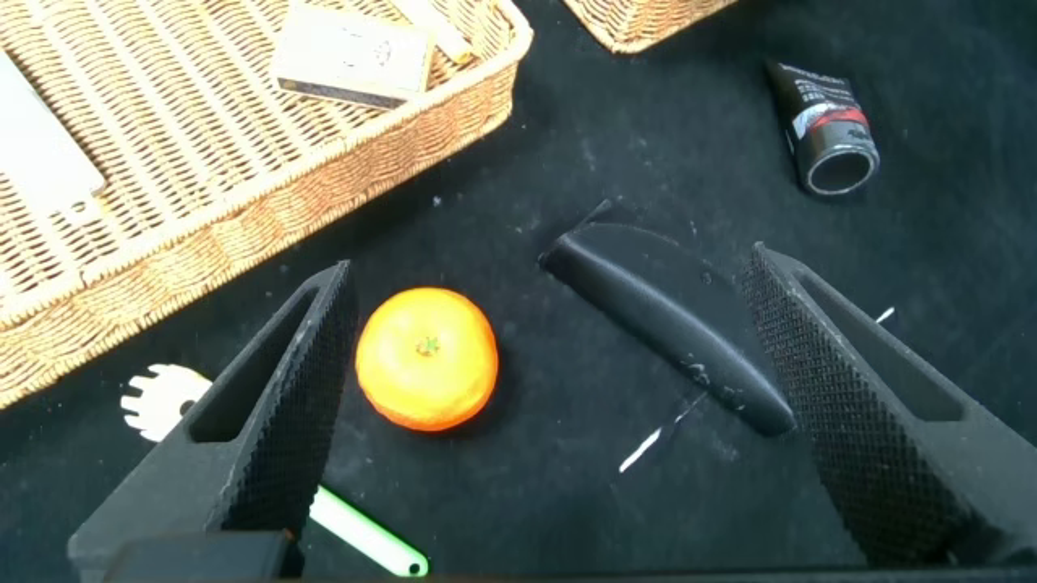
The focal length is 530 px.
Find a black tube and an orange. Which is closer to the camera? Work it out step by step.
Black tube: at (819, 107), depth ≈ 37.9 cm
Orange: at (426, 347), depth ≈ 25.7 cm
Depths: 25.7 < 37.9
Answer: orange
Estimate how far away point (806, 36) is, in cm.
45.1
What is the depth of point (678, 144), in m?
0.389
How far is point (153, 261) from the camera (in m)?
0.249
